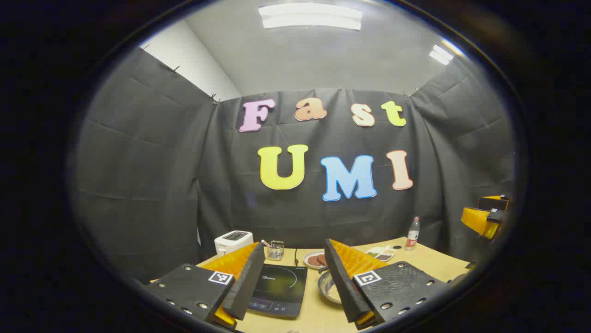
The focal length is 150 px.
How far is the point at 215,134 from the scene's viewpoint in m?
1.143

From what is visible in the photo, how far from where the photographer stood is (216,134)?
1.146 metres

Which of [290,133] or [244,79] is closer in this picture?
[290,133]

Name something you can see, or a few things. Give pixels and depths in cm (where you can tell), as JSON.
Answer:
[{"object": "induction cooktop", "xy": [280, 288]}, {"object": "small plate", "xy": [315, 260], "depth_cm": 66.5}]

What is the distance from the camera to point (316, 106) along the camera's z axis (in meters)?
1.155

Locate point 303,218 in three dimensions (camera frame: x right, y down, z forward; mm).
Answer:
(52, 376, 945)

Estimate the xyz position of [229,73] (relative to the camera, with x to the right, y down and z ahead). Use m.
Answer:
(-1.318, -2.196, 2.141)

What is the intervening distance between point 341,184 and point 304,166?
0.298 m

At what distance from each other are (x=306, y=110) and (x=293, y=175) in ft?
2.094

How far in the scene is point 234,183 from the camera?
3.360ft

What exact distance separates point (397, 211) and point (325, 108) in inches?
43.20

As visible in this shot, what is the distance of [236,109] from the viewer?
124.2cm

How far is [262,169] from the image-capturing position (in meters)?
1.037

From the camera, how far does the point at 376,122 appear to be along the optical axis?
104.5 cm

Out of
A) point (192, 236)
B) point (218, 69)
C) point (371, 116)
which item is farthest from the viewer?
point (218, 69)

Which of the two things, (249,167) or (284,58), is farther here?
(284,58)

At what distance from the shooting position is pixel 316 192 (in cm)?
97.2

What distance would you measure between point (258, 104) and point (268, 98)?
12.4 centimetres
